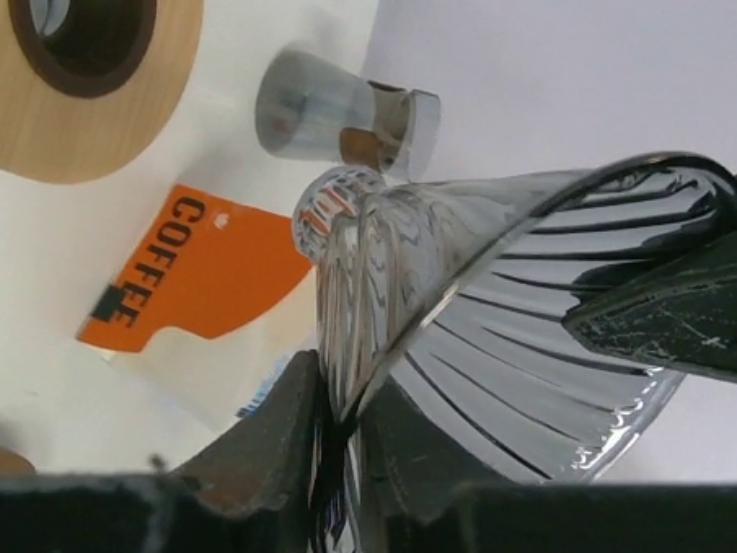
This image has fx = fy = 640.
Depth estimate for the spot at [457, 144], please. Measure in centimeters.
Looks like 66.6 centimeters.
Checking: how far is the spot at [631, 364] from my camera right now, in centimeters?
Around 16.6 centimeters.
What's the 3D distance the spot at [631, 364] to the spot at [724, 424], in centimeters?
Just about 52.6 centimeters.
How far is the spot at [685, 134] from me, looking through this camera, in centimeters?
Estimated at 59.3 centimeters.
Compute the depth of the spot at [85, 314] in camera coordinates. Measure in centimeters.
Close to 39.5 centimeters.
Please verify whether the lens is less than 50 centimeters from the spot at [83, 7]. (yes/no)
yes
